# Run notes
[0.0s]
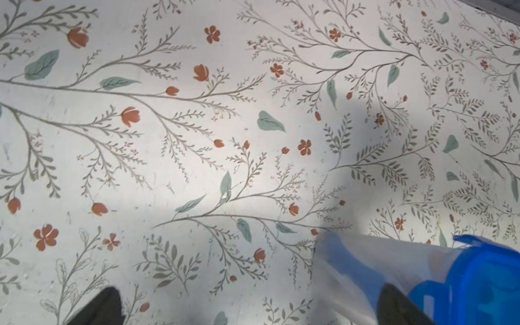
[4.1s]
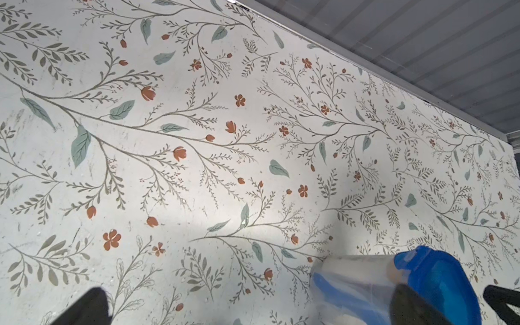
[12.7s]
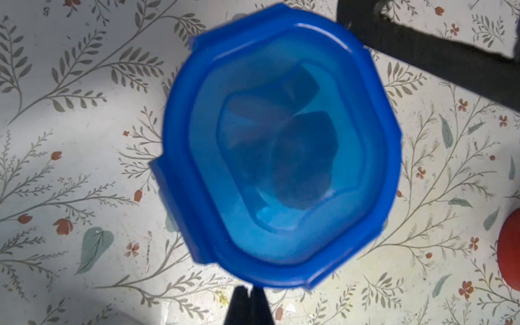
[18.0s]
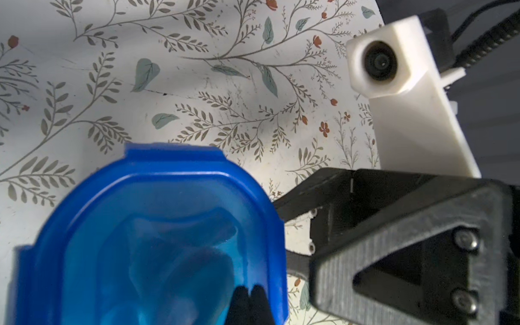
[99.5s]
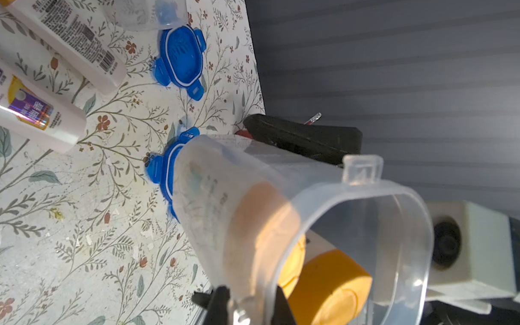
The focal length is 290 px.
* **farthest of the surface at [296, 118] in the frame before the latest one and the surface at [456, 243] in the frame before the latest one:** surface at [296, 118] in the frame before the latest one
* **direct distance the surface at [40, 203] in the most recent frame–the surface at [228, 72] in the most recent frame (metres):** 0.361
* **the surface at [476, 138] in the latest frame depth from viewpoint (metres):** 0.600
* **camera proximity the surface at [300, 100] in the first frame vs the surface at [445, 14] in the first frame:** surface at [300, 100] in the first frame
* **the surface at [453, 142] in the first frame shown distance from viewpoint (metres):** 0.388
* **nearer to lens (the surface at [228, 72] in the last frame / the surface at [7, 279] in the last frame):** surface at [7, 279] in the last frame
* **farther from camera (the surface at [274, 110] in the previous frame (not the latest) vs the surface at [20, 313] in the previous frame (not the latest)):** surface at [274, 110] in the previous frame (not the latest)
